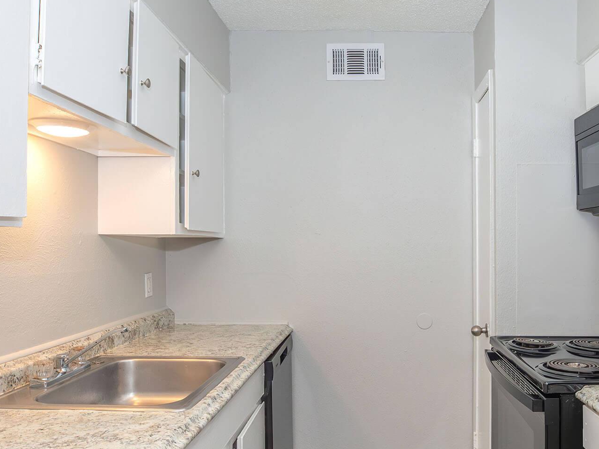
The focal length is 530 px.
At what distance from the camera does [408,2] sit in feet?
8.24

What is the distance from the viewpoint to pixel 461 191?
9.03 feet

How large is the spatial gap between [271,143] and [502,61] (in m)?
1.25

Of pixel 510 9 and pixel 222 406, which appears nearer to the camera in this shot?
pixel 222 406

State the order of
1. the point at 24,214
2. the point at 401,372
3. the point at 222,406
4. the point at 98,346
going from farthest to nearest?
the point at 401,372 → the point at 98,346 → the point at 222,406 → the point at 24,214

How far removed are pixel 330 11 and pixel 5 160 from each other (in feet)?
6.27

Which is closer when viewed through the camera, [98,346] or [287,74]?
[98,346]

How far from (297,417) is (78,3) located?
84.8 inches

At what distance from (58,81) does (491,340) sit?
177 centimetres

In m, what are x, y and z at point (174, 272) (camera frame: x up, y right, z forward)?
(-0.26, -0.63, 2.93)

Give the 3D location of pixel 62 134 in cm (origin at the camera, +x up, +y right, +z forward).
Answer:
(26, -68, 174)

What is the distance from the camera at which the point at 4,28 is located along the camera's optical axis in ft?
3.90

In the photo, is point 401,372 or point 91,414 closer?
point 91,414

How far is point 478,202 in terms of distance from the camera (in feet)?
8.68

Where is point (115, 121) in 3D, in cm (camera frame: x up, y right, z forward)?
(29, -51, 168)

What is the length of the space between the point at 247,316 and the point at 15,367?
4.40ft

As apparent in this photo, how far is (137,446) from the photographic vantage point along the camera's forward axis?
114 centimetres

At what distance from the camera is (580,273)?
2.16 meters

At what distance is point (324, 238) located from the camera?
2.85 meters

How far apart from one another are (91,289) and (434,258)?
63.2 inches

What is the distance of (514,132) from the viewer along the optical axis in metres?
2.24

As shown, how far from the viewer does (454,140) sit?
2.78 metres

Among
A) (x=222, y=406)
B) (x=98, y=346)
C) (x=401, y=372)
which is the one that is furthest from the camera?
(x=401, y=372)
